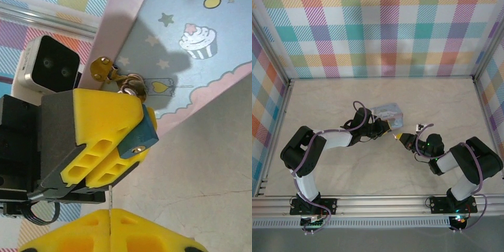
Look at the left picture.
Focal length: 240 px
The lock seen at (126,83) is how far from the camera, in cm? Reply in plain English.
The distance between the lens and the lock seen at (126,83) is 14.3 centimeters.

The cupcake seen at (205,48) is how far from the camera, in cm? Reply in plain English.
The distance between the lens and the cupcake seen at (205,48) is 10.9 centimeters.

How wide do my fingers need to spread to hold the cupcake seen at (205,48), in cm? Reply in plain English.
In reality, the cupcake seen at (205,48) is 1.6 centimeters wide.

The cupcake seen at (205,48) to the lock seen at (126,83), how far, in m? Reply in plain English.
The direct distance between the cupcake seen at (205,48) and the lock seen at (126,83) works out to 0.049 meters.

